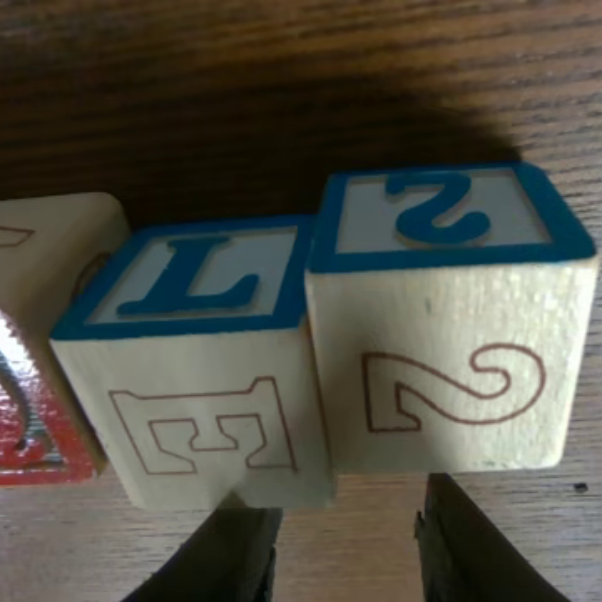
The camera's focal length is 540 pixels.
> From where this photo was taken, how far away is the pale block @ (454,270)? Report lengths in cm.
5.3
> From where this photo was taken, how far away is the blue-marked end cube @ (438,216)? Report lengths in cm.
6.2
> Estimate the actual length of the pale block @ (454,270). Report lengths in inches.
1.5
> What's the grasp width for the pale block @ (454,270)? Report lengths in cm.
2.8
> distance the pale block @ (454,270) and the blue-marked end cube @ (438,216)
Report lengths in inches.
0.5
